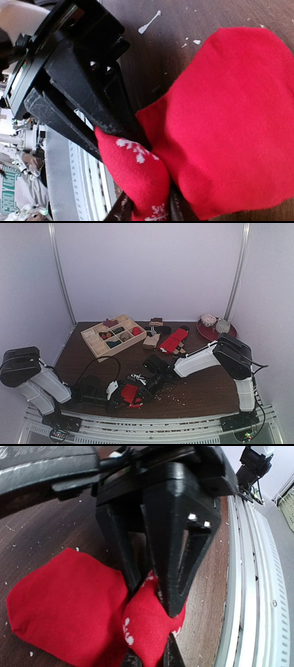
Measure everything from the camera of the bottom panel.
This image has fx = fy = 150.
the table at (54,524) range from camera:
14 cm
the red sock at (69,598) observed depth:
10 cm
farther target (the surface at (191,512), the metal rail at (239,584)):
The metal rail at (239,584)
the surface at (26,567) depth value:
10 cm
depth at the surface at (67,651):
8 cm
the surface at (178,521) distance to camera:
7 cm
